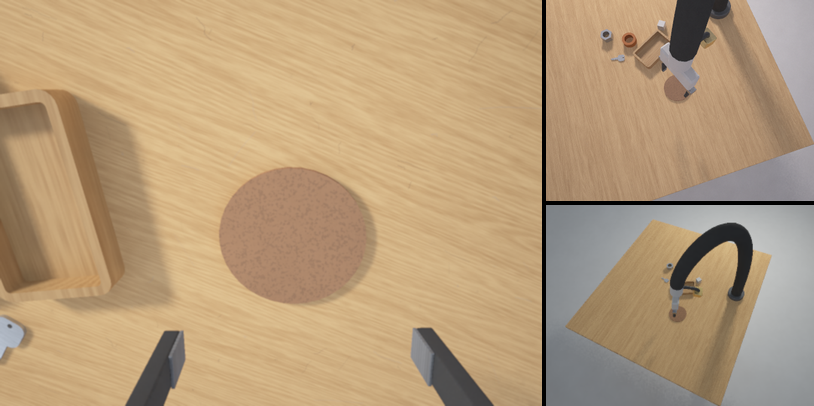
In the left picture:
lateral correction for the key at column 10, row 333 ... left
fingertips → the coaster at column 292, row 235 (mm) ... 85
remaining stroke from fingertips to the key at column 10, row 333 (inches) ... 4
